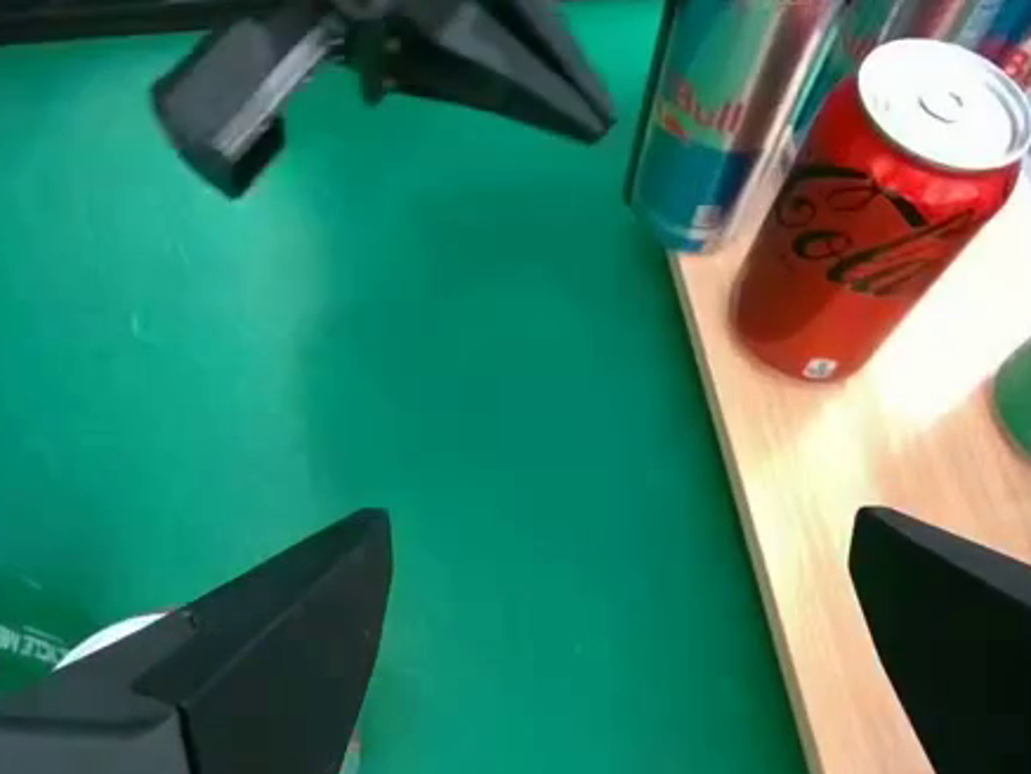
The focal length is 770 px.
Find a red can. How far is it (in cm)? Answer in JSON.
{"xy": [904, 175], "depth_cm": 22.4}
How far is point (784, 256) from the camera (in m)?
0.28
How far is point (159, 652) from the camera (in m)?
0.07
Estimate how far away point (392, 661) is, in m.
0.30
